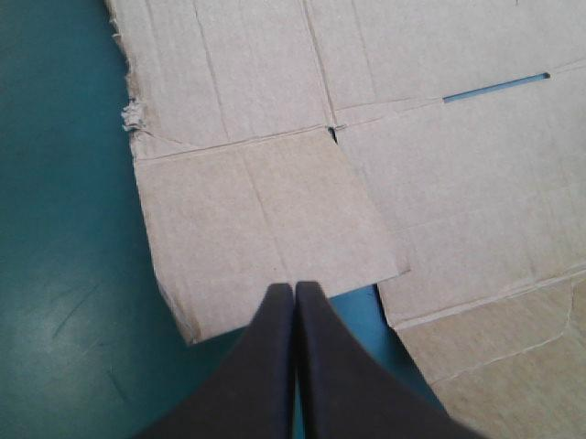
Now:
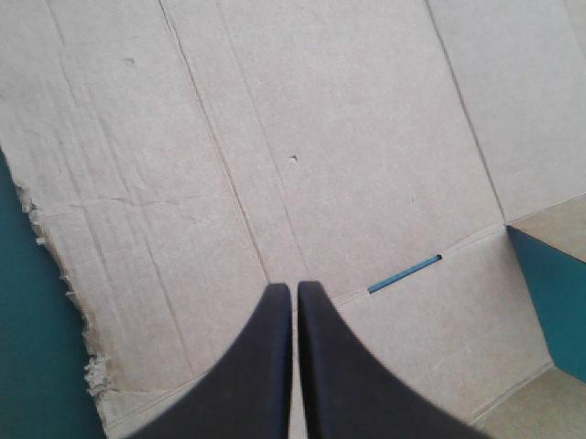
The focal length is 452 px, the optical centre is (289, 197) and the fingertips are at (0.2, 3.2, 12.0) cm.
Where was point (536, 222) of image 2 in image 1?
out of view
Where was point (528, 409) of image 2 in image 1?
out of view
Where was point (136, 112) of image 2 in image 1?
out of view
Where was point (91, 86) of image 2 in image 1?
out of view
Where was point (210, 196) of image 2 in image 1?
out of view
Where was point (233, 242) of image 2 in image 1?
[286, 21]
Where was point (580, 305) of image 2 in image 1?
out of view
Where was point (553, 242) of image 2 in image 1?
out of view
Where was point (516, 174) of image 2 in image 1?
out of view
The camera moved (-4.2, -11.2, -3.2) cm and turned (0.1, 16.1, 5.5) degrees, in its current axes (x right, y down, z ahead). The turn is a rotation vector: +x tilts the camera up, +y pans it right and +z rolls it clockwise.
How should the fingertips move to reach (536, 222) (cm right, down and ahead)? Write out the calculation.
Same point in image 1: out of view, so can't triangulate
Depth: about 31.7 cm
Right of the camera: about 17.1 cm
Down from the camera: about 1.8 cm
Offset = (right, down, depth) - fingertips = (17.1, 1.8, 31.7) - (0.2, 3.2, 12.0) = (16.9, -1.4, 19.7) cm
Would the fingertips close on that exact spot? no
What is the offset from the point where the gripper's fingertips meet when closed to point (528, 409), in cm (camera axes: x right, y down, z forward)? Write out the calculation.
Same point in image 1: out of view, so can't triangulate
Depth: about 29.3 cm
Right of the camera: about 15.3 cm
Down from the camera: about 13.6 cm
Offset = (right, down, depth) - fingertips = (15.3, 13.6, 29.3) - (0.2, 3.2, 12.0) = (15.1, 10.4, 17.3) cm
Would the fingertips close on that exact spot? no
